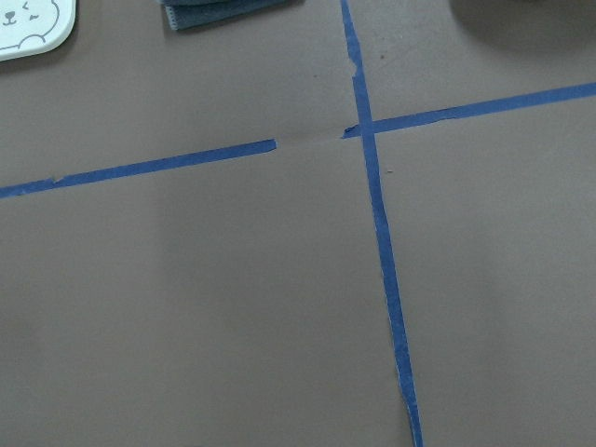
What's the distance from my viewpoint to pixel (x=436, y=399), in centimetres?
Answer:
29.0 centimetres.
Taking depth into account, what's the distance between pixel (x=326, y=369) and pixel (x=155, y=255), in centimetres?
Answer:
15.8 centimetres.
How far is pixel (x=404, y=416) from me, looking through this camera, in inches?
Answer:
11.5 inches.
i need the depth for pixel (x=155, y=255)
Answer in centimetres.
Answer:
34.0 centimetres.
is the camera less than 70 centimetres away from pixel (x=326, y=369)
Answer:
Yes.
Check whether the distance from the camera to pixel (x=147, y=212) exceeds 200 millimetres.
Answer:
Yes.
